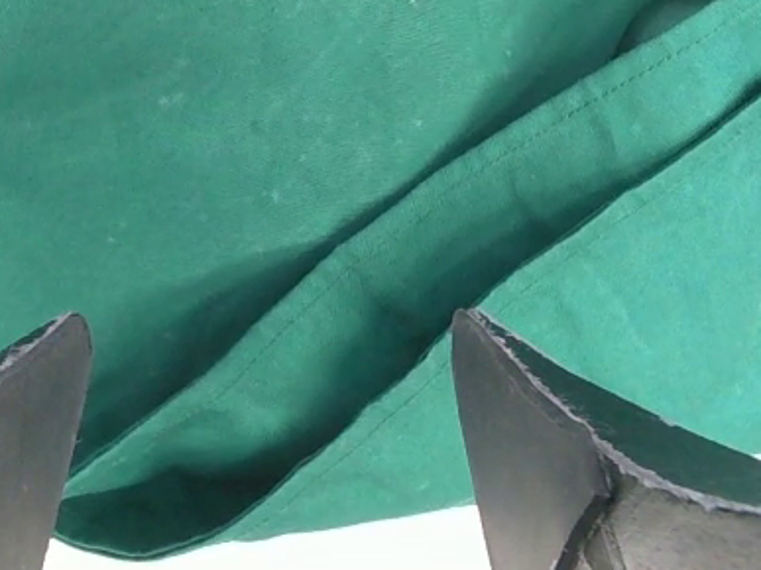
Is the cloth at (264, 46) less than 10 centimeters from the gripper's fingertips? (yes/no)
yes
